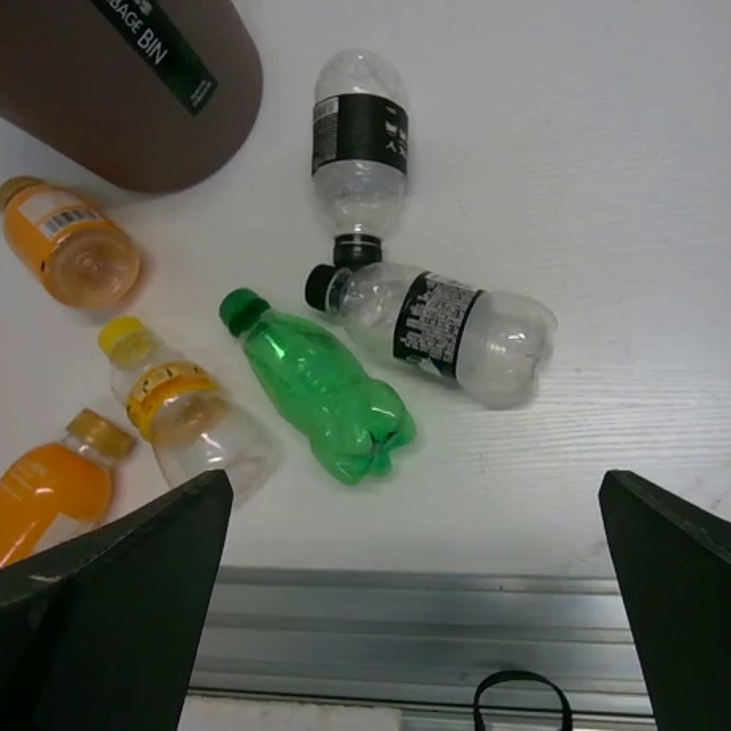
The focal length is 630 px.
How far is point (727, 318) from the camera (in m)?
0.377
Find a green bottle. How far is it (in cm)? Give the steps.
Pixel: (321, 390)
Opposite edges: (277, 408), (349, 350)
Apparent size = sqrt((349 - 277)^2 + (408 - 350)^2) = 92 px
Real size: about 5.6 cm
Depth = focal length * real size / apparent size = 630 * 5.6 / 92 = 38.3 cm
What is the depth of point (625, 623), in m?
0.363
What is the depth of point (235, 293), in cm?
41.1
